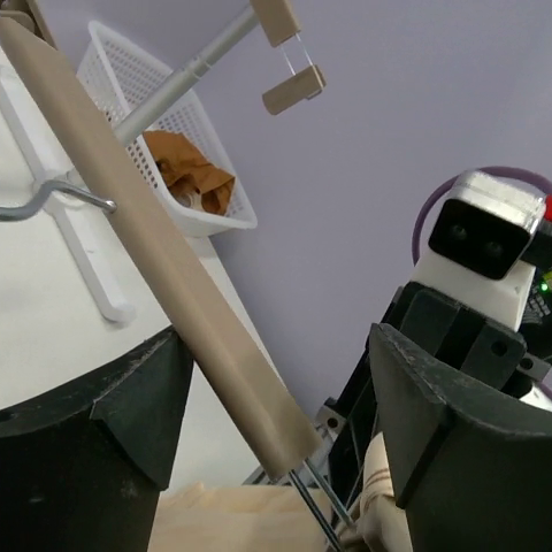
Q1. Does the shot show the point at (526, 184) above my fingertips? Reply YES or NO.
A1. YES

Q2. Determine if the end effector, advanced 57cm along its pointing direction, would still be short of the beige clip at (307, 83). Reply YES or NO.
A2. NO

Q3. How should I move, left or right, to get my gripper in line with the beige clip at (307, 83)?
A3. right

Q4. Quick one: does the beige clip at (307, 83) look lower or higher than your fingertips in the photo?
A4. higher

